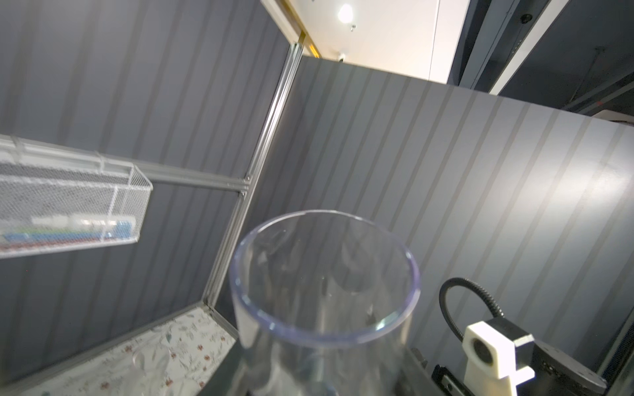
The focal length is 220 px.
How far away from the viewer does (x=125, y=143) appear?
0.46 m

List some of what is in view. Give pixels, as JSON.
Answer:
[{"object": "glass", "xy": [324, 274]}]

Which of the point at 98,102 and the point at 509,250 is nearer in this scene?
the point at 98,102

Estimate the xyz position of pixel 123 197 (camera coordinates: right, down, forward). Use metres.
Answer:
(-0.349, -0.002, 0.400)

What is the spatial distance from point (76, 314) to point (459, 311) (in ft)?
3.03

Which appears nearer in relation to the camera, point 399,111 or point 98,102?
point 98,102

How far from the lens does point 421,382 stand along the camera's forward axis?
0.06m

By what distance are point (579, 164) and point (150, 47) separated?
937 mm

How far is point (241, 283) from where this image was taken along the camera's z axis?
65mm

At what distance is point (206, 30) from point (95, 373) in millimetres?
784

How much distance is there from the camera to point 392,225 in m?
0.64

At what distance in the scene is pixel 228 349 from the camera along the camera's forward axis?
7.5cm

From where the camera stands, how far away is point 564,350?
1.617 feet

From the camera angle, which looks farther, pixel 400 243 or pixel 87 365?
pixel 87 365

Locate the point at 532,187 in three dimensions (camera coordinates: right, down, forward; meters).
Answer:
(0.505, -0.023, 0.520)

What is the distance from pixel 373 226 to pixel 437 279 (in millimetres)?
608

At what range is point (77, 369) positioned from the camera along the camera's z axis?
0.51m

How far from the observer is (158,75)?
0.47 metres
